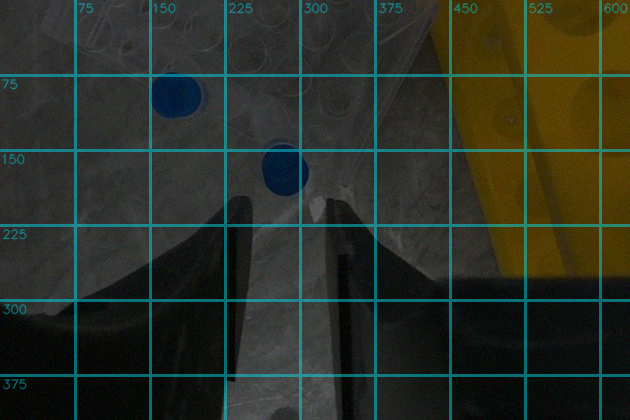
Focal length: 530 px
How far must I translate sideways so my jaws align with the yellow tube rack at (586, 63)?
Right 0.076 metres

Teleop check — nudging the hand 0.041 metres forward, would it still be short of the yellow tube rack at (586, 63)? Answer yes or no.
No

